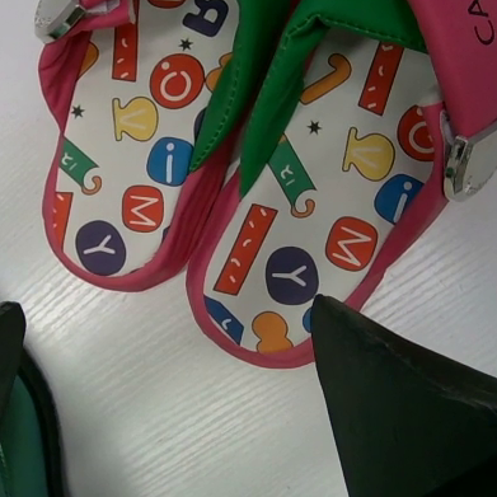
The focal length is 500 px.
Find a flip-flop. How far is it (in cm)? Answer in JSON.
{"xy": [354, 160], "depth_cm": 22.0}
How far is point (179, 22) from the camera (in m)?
0.232
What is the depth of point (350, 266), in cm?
22.0
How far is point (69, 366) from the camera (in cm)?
29.0
